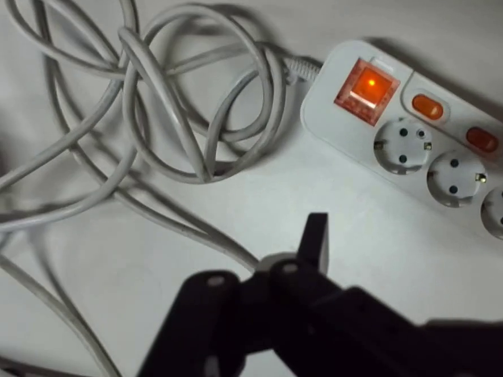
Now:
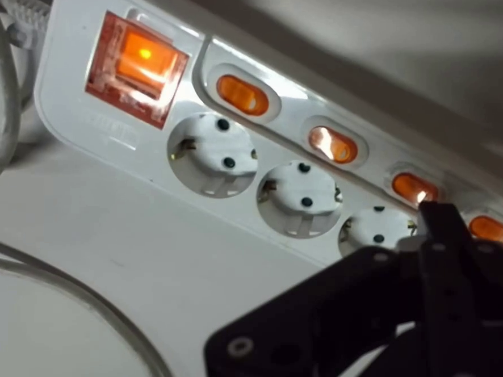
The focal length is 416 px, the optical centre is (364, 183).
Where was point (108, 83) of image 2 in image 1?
[347, 98]
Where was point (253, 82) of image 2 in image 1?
[435, 99]
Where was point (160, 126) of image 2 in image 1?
[373, 124]
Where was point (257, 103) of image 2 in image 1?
[436, 111]
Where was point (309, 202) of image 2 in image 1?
[454, 190]
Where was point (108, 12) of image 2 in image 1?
[359, 58]
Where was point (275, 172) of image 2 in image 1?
[435, 165]
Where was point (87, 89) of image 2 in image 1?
[335, 102]
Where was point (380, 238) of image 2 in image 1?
out of view
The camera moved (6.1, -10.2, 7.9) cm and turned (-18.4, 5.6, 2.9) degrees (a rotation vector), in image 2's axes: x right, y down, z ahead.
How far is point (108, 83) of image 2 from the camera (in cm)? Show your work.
Same point in image 1: (347, 98)
Lens distortion: small
With the camera's turn undone = (347, 98) rotated by (18.4, -5.6, -2.9) degrees = (292, -56)
Parallax in x = 292 - 108 = 184 px
Pixels from centre = 292 - 364 = -72 px
Depth = (focal length * move right - pixels from centre * move ahead) / parallax = (416 * 6.1 - (-72) * 7.9) / 184 = (2537.6 - (-568.8)) / 184 = 3106.4 / 184 = 16.9 cm
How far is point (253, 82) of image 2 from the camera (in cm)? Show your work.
Same point in image 1: (435, 99)
Lens distortion: small
With the camera's turn undone = (435, 99) rotated by (18.4, -5.6, -2.9) degrees = (391, -56)
Parallax in x = 391 - 253 = 138 px
Pixels from centre = 391 - 364 = 27 px
Depth = (focal length * move right - pixels from centre * move ahead) / parallax = (416 * 6.1 - 27 * 7.9) / 138 = (2537.6 - 213.3) / 138 = 2324.3 / 138 = 16.8 cm
